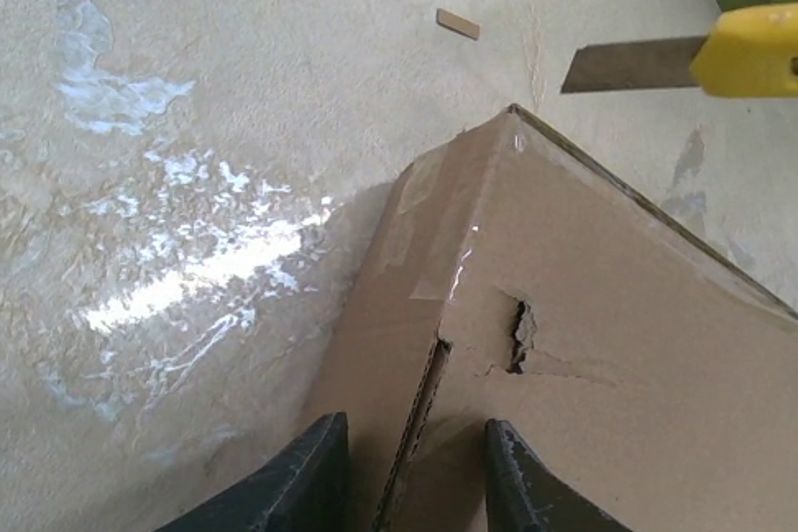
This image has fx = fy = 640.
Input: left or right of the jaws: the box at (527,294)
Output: right
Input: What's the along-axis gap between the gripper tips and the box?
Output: 1.1 in
